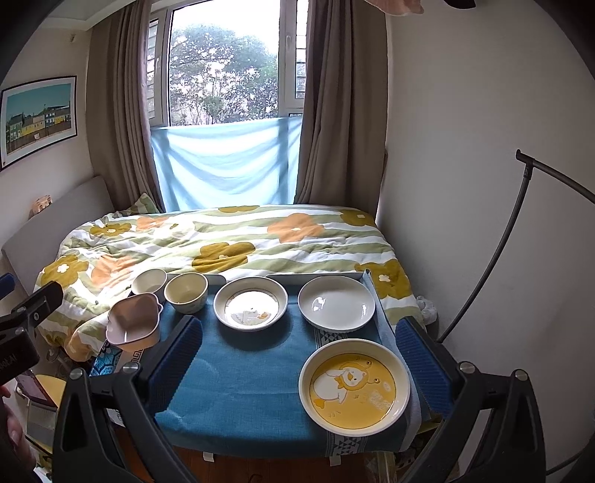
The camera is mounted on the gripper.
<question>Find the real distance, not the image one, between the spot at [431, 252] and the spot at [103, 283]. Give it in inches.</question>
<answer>Roughly 57.0in.</answer>
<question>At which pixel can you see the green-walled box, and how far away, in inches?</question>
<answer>I can't find the green-walled box in this picture.</answer>
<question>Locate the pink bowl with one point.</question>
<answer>[133, 321]</answer>
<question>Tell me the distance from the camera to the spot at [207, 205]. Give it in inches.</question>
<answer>The camera is 62.2in from the spot at [207, 205].</answer>
